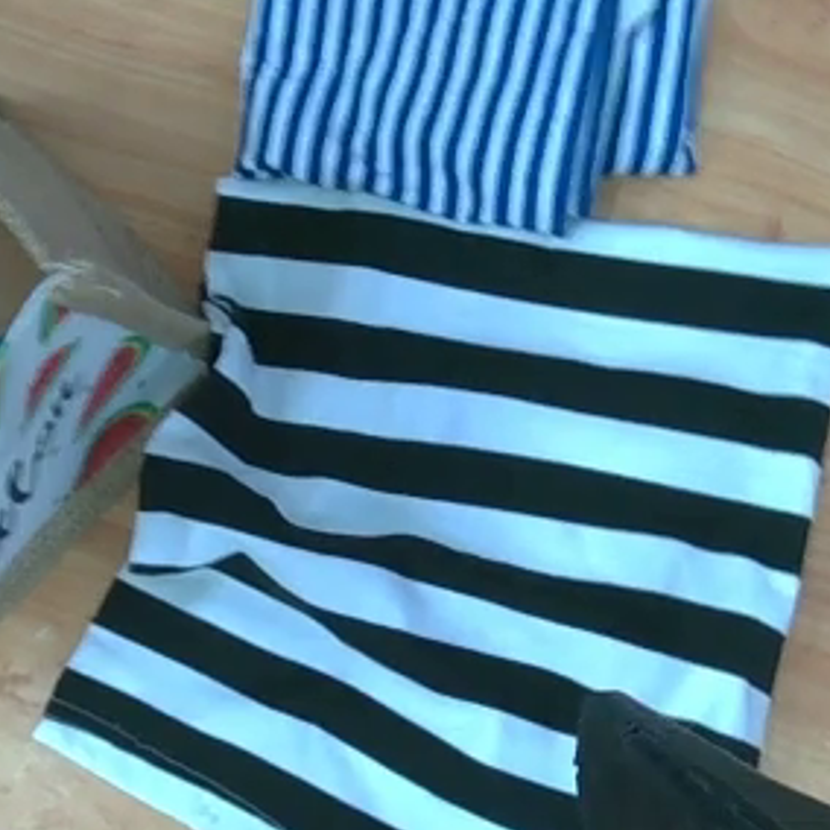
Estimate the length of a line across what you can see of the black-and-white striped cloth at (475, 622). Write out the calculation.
Real size ~ 21.3 cm
Opposite edges: (134, 535), (769, 697)
Size in the image = sqrt((769 - 134)**2 + (697 - 535)**2) = 655 px
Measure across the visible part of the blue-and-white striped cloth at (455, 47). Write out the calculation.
Real size ~ 15.1 cm
Opposite edges: (247, 36), (697, 60)
Size in the image = sqrt((697 - 247)**2 + (60 - 36)**2) = 451 px
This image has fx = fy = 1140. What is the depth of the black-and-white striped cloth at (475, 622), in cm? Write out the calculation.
Depth = focal length * real size / size in the image = 1140 * 21.3 / 655 = 37.1 cm
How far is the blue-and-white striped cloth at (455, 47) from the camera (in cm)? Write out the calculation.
Depth = focal length * real size / size in the image = 1140 * 15.1 / 451 = 38.2 cm
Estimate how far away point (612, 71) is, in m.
0.366
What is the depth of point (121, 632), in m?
0.413
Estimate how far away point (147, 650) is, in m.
0.412
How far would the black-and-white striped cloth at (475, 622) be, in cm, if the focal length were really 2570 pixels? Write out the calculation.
Depth = focal length * real size / size in the image = 2570 * 21.3 / 655 = 83.6 cm
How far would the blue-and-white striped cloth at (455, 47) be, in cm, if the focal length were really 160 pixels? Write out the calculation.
Depth = focal length * real size / size in the image = 160 * 15.1 / 451 = 5.4 cm
